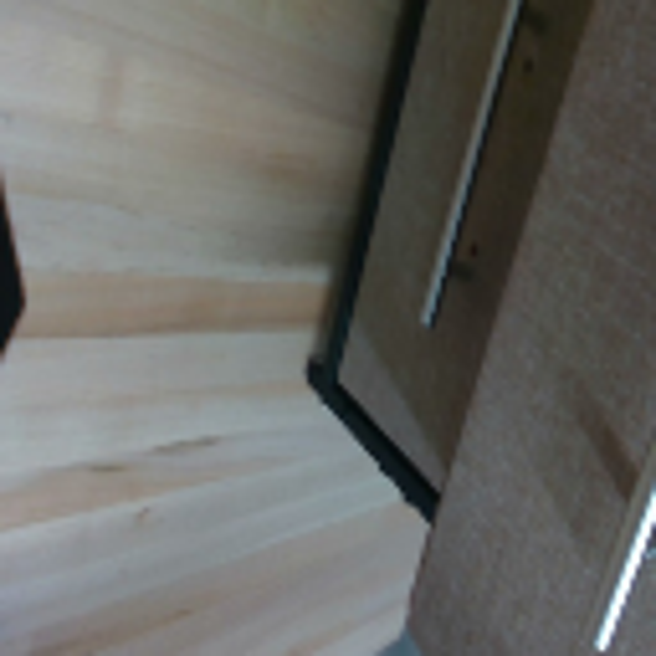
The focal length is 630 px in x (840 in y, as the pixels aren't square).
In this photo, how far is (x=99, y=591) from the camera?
20.38 inches

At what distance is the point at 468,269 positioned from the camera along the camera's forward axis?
19.36 inches

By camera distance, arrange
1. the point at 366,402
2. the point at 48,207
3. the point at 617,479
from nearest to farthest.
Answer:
the point at 617,479 → the point at 48,207 → the point at 366,402

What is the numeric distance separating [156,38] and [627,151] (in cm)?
28.4

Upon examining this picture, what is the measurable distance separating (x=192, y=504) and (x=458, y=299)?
267mm

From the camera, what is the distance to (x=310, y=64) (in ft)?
1.633

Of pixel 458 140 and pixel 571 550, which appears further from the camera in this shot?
pixel 458 140

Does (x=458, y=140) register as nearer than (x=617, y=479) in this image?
No

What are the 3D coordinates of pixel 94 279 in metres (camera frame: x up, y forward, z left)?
(0.024, 0.430, 0.158)

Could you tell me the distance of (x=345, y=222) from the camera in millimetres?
583

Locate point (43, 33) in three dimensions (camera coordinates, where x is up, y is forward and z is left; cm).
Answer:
(12.5, 36.3, 16.2)

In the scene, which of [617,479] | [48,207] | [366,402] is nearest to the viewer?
[617,479]

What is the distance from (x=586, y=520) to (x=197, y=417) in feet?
1.084

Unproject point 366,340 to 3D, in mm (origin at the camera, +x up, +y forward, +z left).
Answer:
(-10, 572, -34)

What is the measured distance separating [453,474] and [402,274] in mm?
219

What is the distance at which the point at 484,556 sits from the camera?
0.333 meters

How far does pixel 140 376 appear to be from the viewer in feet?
1.576

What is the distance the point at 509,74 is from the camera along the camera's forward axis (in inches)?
18.42

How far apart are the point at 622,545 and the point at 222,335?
1.131 ft

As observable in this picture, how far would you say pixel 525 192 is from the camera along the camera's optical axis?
45.6 centimetres

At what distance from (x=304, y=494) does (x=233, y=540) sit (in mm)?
90

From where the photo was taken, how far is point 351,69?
20.81 inches
